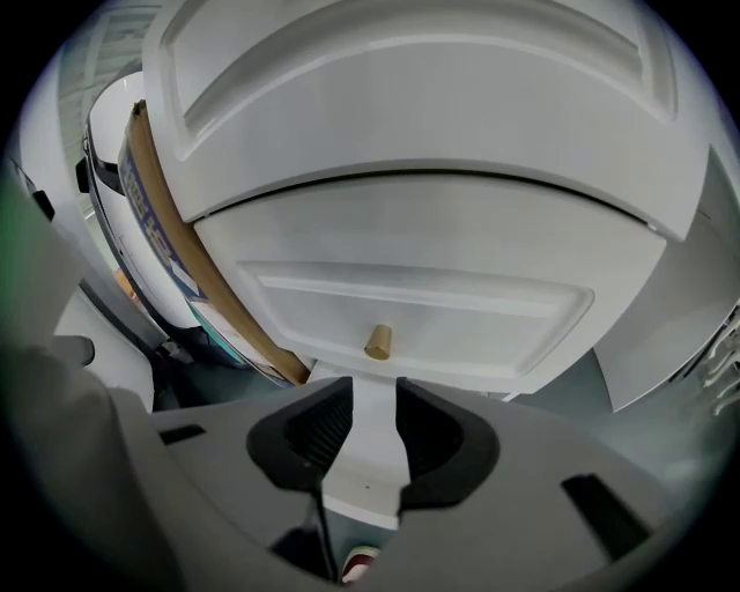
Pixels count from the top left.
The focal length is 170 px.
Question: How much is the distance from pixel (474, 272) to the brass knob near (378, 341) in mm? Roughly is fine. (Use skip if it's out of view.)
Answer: Between pixel (474, 272) and the brass knob near (378, 341), the distance is 80mm.

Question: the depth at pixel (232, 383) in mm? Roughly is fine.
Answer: In this image, the depth of pixel (232, 383) is roughly 517mm.

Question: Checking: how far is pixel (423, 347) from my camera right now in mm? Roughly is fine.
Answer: From the look of it, pixel (423, 347) is 145mm from the camera.

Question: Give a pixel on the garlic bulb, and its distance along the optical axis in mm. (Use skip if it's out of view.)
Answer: skip

